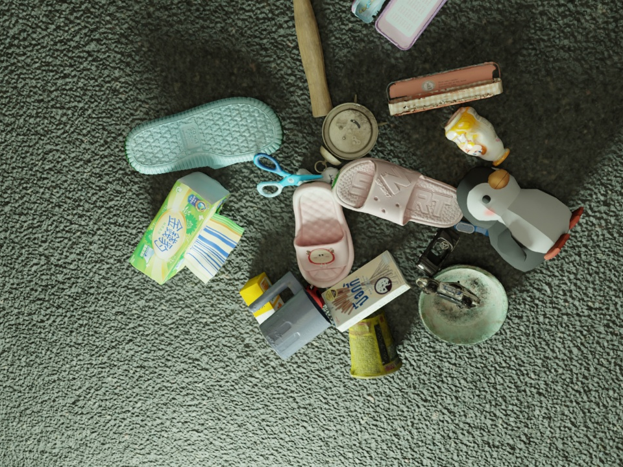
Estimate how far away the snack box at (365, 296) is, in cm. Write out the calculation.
Endpoints: (330, 313), (399, 268)
Actual size ≈ 15.0 cm
Size in pixels = √((399 − 330)² + (313 − 268)²) = 82 px
Focal length ≈ 600 px
Depth = focal length × actual size / size in pixels = 600 × 15.0 / 82 = 109.8 cm
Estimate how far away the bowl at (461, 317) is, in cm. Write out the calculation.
Endpoints: (418, 304), (508, 304)
Actual size ≈ 16.3 cm
Size in pixels = 508 − 418 = 90 px
Depth = focal length × actual size / size in pixels = 600 × 16.3 / 90 = 108.7 cm
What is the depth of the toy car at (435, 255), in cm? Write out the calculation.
Endpoints: (454, 229), (424, 274)
Actual size ≈ 9.4 cm
Size in pixels = √((454 − 424)² + (274 − 229)²) = 54 px
Depth = focal length × actual size / size in pixels = 600 × 9.4 / 54 = 104.4 cm
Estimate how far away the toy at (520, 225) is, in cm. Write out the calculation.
Endpoints: (456, 188), (565, 241)
Actual size ≈ 20.1 cm
Size in pixels = √((565 − 456)² + (241 − 188)²) = 121 px
Depth = focal length × actual size / size in pixels = 600 × 20.1 / 121 = 99.7 cm
